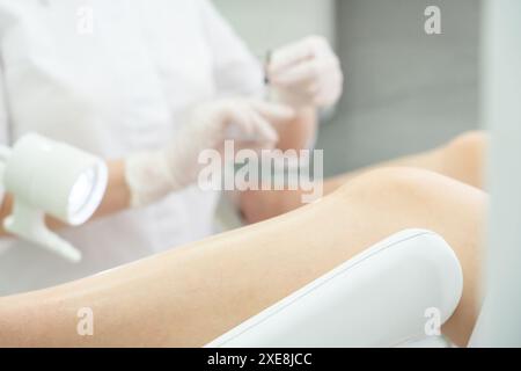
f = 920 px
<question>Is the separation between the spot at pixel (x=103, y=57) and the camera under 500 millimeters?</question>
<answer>no</answer>
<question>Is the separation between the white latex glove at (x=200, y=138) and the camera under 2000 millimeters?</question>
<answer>yes</answer>
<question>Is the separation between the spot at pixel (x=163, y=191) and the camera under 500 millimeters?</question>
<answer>no</answer>
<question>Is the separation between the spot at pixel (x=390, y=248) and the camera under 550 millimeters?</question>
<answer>no</answer>
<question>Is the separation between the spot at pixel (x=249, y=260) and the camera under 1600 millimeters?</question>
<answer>yes</answer>
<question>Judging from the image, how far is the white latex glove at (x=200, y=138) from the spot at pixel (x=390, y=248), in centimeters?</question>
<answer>It comes to 33.4 centimeters.</answer>
